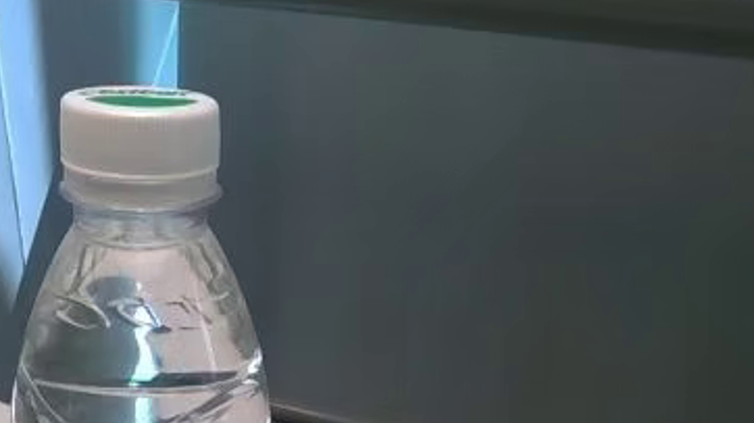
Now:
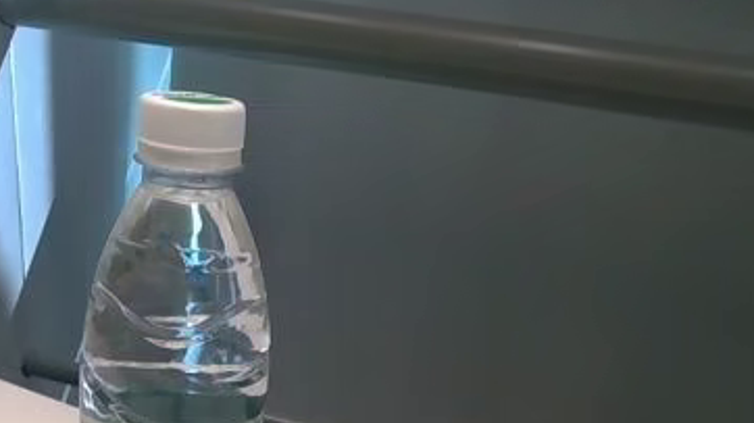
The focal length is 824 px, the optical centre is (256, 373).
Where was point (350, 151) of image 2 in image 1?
[379, 104]
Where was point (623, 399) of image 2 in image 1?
[690, 369]
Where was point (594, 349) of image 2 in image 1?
[657, 316]
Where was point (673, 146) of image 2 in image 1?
[751, 85]
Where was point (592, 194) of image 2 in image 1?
[655, 143]
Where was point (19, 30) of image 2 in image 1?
out of view
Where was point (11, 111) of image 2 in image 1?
out of view
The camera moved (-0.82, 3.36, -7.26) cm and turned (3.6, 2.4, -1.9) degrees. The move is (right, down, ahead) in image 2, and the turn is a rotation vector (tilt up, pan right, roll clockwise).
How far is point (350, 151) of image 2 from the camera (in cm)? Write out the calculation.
Same point in image 1: (379, 104)
Lens distortion: small
Without the rotation = (379, 104) rotated by (-3.6, -2.4, 1.9) degrees = (350, 165)
Shift in y = 165 - 151 = 14 px
Pixels from centre = 165 - 373 = -208 px
Depth = (focal length * move down - pixels from centre * move ahead) / shift = (824 * 3.36 - (-208) * (-7.26)) / 14 = (2768.64 - 1510.08) / 14 = 1258.56 / 14 = 89.9 cm
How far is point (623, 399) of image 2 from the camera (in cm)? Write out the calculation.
Same point in image 1: (690, 369)
Lens distortion: small
Without the rotation = (690, 369) rotated by (-3.6, -2.4, 1.9) degrees = (647, 434)
Shift in y = 434 - 399 = 35 px
Pixels from centre = 434 - 373 = 61 px
Depth = (focal length * move down - pixels from centre * move ahead) / shift = (824 * 3.36 - 61 * (-7.26)) / 35 = (2768.64 - (-442.86)) / 35 = 3211.5 / 35 = 91.8 cm
